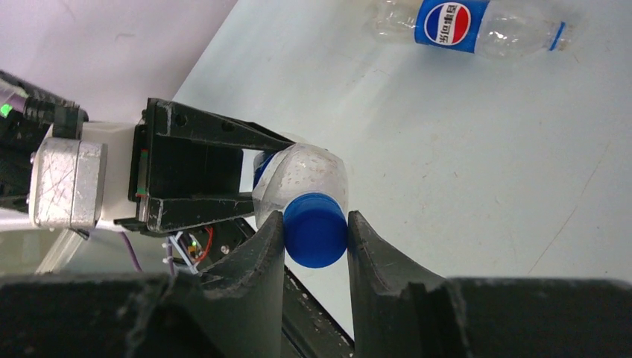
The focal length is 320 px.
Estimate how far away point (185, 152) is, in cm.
22.0
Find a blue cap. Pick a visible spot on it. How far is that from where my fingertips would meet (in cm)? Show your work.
Where the fingertips would meet: pixel (317, 218), depth ≈ 14.9 cm
Blue cap: pixel (314, 237), depth ≈ 13.0 cm
Forward = object depth − fingertip depth = 13.0 − 14.9 = -1.9 cm
Right of the fingertips ≈ -0.1 cm
Down from the fingertips ≈ 0.6 cm
Straight-line distance = √(forward² + right² + down²) = √((-1.9)² + (-0.1)² + 0.6²) = 2.0 cm
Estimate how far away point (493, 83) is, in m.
0.39
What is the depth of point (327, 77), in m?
0.51
